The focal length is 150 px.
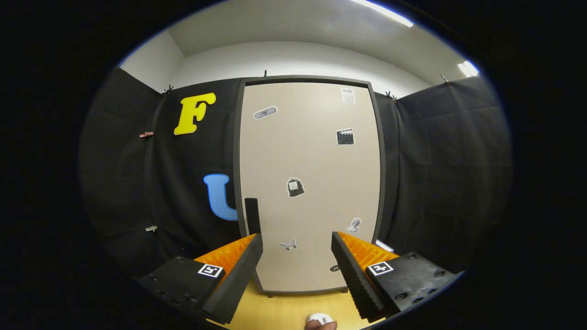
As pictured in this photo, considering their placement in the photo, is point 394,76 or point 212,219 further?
point 394,76

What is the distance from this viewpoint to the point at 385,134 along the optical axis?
3.041 ft

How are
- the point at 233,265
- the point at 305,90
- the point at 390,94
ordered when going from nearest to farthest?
the point at 233,265 → the point at 305,90 → the point at 390,94

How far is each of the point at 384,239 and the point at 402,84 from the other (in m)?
1.719

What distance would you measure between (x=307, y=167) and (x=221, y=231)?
0.735 metres

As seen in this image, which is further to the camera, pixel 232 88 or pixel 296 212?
pixel 232 88

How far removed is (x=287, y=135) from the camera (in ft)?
1.124

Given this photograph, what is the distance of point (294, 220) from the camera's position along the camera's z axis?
0.347 metres

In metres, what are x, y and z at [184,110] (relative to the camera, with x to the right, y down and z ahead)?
(-0.712, -0.439, 0.678)

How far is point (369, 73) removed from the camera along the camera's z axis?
973 millimetres

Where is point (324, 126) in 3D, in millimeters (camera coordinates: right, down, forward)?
(66, -123, 342)

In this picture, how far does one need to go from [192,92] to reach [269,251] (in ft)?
3.639

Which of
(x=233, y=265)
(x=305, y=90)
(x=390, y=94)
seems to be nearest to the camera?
(x=233, y=265)

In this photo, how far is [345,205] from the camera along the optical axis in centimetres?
34.8

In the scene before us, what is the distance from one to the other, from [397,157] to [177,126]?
4.949 feet

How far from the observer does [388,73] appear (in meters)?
1.005

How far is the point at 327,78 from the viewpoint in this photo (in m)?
0.334

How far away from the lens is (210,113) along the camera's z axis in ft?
2.383

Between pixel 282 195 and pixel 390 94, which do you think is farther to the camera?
pixel 390 94

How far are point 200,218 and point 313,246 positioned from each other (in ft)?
2.358

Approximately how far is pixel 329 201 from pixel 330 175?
0.072 metres

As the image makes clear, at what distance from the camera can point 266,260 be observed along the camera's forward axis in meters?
0.350

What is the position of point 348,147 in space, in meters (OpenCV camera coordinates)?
(0.125, -0.065, 0.343)
